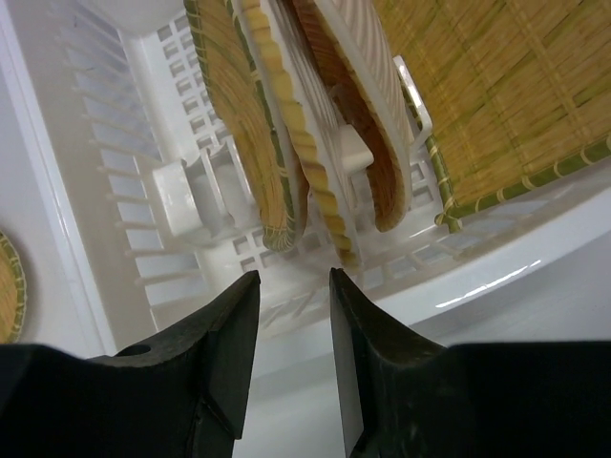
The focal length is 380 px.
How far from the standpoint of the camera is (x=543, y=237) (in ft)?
0.534

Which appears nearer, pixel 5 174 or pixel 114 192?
pixel 114 192

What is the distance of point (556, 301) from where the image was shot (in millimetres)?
291

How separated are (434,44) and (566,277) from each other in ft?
0.664

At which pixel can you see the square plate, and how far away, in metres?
(496,86), 0.216 metres

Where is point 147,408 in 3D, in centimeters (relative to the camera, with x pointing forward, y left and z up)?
(5.3, 2.3, -2.5)

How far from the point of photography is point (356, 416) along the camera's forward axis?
0.271 ft

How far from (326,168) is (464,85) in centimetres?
17.3

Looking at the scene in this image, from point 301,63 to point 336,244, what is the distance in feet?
0.200

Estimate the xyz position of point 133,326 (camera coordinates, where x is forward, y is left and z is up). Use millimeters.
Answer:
(221, 103, -56)

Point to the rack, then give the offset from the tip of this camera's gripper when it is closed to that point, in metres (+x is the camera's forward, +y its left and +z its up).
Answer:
(105,200), offset (0.092, 0.125, 0.039)

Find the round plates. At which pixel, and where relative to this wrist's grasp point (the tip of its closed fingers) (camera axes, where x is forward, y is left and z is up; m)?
[250, 134], offset (0.134, 0.037, 0.093)

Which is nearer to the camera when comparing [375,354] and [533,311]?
[375,354]

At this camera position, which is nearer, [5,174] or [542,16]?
[542,16]

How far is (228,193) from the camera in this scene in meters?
0.324

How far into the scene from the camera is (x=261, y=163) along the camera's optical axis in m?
0.288

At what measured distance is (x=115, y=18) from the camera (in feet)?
1.094

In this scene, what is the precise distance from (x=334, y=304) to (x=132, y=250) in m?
0.165

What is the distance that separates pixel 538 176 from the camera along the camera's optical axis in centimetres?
20.5

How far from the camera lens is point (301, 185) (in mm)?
135
